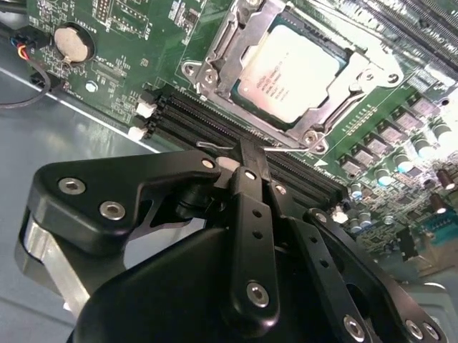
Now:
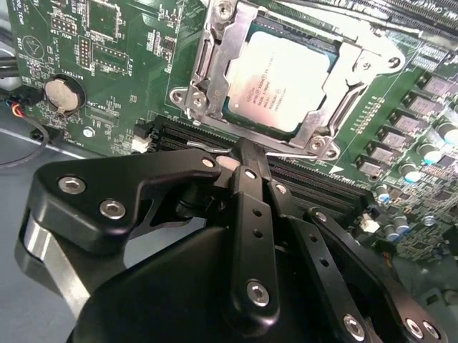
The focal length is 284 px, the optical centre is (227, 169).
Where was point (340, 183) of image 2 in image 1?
[321, 176]
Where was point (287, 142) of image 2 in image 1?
[284, 132]
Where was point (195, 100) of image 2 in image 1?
[206, 76]
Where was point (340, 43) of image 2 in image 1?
[351, 51]
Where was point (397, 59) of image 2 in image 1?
[396, 76]
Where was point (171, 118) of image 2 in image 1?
[178, 89]
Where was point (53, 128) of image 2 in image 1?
[54, 75]
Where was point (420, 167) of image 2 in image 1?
[392, 173]
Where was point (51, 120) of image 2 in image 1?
[54, 67]
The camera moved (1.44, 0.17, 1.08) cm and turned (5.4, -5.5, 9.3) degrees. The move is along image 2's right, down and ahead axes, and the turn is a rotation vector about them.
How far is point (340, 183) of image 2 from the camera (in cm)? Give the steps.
Same point in image 1: (321, 176)
Lens distortion: small
Corrected for the turn = (321, 176) rotated by (-5.4, 5.5, -9.3) degrees = (355, 185)
Shift in x = 355 - 340 = 15 px
Pixels from centre = 355 - 227 = 128 px
Depth = (focal length * move right - pixels from centre * move ahead) / shift = (284 * 1.44 - 128 * 1.08) / 15 = (408.96 - 138.24) / 15 = 270.72 / 15 = 18.0 cm
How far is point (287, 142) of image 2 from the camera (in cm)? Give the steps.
Same point in image 1: (284, 132)
Lens distortion: small
Corrected for the turn = (284, 132) rotated by (-5.4, 5.5, -9.3) degrees = (308, 147)
Shift in x = 308 - 287 = 21 px
Pixels from centre = 308 - 227 = 81 px
Depth = (focal length * move right - pixels from centre * move ahead) / shift = (284 * 1.44 - 81 * 1.08) / 21 = (408.96 - 87.48) / 21 = 321.48 / 21 = 15.3 cm
